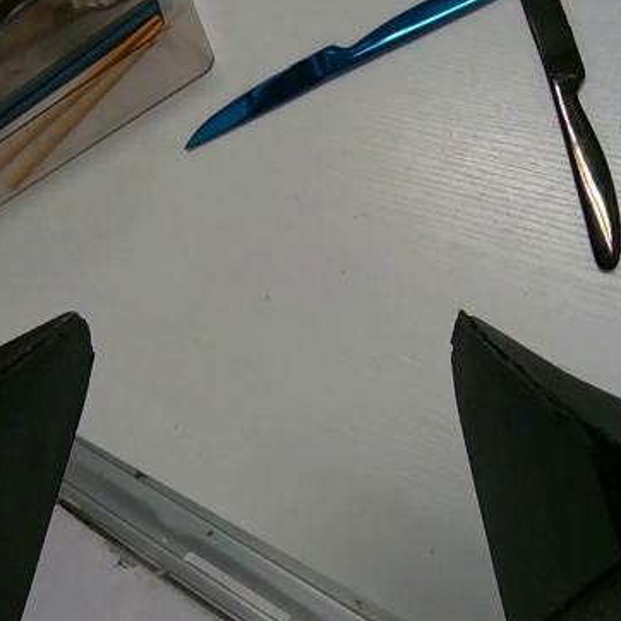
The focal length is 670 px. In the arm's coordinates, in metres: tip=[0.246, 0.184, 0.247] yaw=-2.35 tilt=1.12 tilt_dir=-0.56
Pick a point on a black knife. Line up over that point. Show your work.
Black knife: at (563, 64)
Going straight down, the gripper lands at: (464, 359)
Error right in the image ≈ 0.060 m
Error up in the image ≈ 0.154 m
Image right, in the arm's axes = (cos(yaw), sin(yaw)) = (cos(-2.35), sin(-2.35)) = (-0.703, -0.711)
Image up, in the arm's axes = (-sin(yaw), cos(yaw)) = (0.711, -0.703)
Move = error right · image right + error up · image up = 0.060 · (-0.703, -0.711) + 0.154 · (0.711, -0.703) = (0.067, -0.151) m
Target = tip + move = (0.246, 0.184) + (0.067, -0.151) = (0.313, 0.033) m
Length of the move = √(0.067² + (-0.151)²) = 0.165 m
Lined up before the move (within 0.02 m)? 0.165 ≥ 0.02, so no
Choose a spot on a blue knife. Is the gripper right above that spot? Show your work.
Blue knife: at (460, 2)
Going straight down, the gripper lands at: (464, 359)
Error right in the image ≈ 0.008 m
Error up in the image ≈ 0.201 m
Image right, in the arm's axes = (cos(yaw), sin(yaw)) = (cos(-2.35), sin(-2.35)) = (-0.703, -0.711)
Image up, in the arm's axes = (-sin(yaw), cos(yaw)) = (0.711, -0.703)
Move = error right · image right + error up · image up = 0.008 · (-0.703, -0.711) + 0.201 · (0.711, -0.703) = (0.137, -0.147) m
Target = tip + move = (0.246, 0.184) + (0.137, -0.147) = (0.383, 0.037) m
Length of the move = √(0.137² + (-0.147)²) = 0.201 m
Lined up (within 0.02 m)? 0.201 ≥ 0.02, so no
